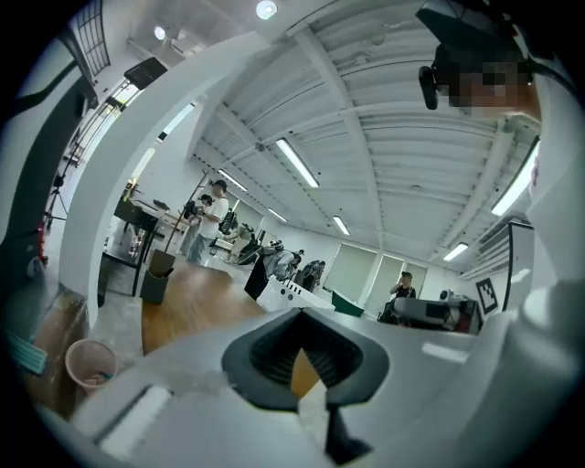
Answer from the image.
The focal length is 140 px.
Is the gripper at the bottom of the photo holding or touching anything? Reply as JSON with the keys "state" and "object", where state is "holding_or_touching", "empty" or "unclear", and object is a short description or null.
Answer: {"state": "unclear", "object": null}
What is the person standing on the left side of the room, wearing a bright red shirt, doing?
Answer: The person standing on the left is wearing a white shirt, not a bright red one, and appears to be looking down.
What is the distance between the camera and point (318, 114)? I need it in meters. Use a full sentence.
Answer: The camera sees point (318, 114) at a depth of 1.48 meters.
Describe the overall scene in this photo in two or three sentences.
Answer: This is a fisheye view of a large indoor workspace with white walls, a white beamed ceiling and long ceiling lights. Several people are spread around the room among tables and equipment. A dark gripper is at the bottom center, and part of a person whose face is pixelated appears at the upper right.
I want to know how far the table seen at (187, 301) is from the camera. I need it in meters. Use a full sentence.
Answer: From the viewpoint of this photo, the table seen at (187, 301) is 0.44 meters away.
